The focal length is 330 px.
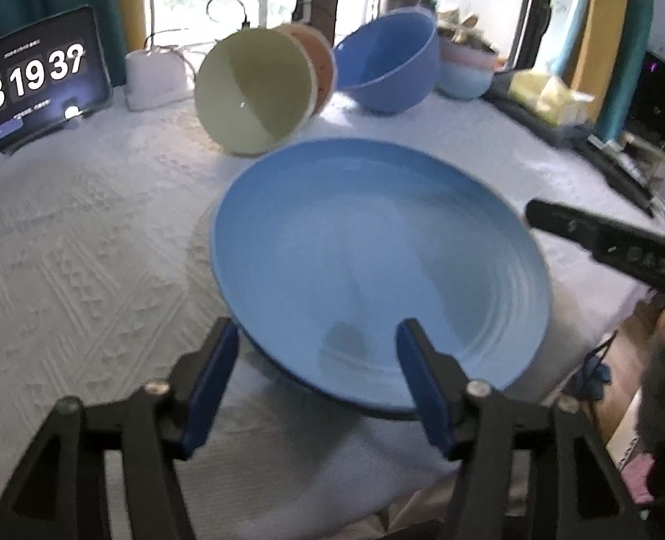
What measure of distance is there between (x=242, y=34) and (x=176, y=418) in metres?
0.287

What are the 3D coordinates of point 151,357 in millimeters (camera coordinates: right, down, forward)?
(-92, 47, 145)

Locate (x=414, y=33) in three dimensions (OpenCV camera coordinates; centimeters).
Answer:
(10.9, -29.4, 32.0)

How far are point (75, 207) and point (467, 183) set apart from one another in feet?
1.029

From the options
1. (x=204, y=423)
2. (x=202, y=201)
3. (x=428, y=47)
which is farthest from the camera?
(x=428, y=47)

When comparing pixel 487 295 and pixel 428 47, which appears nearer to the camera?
pixel 487 295

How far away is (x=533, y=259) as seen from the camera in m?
0.170

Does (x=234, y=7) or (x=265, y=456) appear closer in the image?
(x=265, y=456)

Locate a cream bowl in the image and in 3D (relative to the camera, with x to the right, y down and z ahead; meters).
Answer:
(253, 88), at (-0.079, -0.184, 0.288)

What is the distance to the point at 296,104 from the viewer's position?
0.257m

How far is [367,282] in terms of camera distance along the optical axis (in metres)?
0.176

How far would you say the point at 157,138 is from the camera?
28.4cm

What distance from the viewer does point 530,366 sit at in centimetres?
16.5

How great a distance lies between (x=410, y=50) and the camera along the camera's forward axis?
1.116 feet

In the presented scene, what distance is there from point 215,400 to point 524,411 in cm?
8.9

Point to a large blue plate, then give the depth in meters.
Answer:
(370, 247), 0.193 meters

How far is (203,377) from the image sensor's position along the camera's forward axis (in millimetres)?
82

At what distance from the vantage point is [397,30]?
0.333 metres

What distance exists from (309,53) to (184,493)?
346 millimetres

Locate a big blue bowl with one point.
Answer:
(391, 67)
